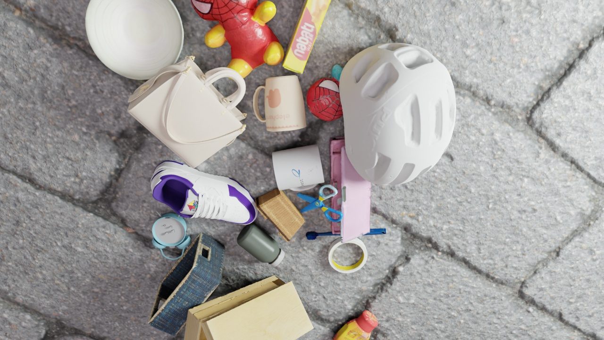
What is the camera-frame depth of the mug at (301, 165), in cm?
93.1
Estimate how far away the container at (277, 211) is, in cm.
97.1
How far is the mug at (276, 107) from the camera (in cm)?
87.1
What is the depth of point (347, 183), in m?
0.904
